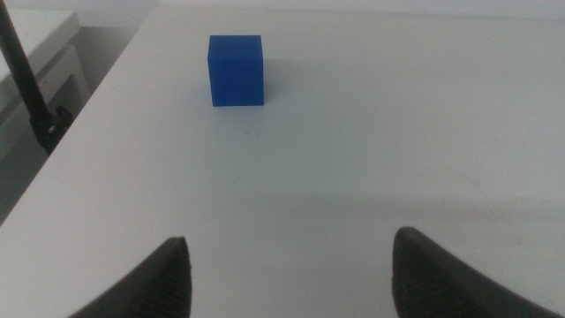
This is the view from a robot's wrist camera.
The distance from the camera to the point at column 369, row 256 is 259mm.
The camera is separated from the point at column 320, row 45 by 506mm.
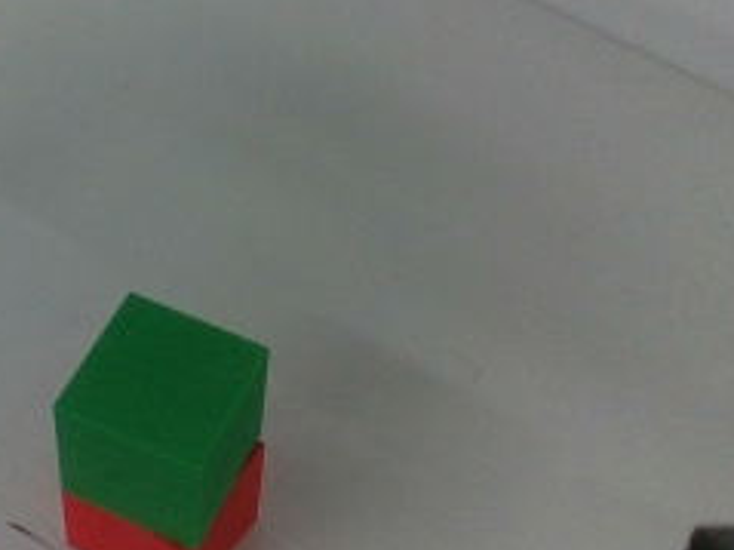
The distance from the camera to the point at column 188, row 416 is 410mm.
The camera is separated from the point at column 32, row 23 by 659mm.
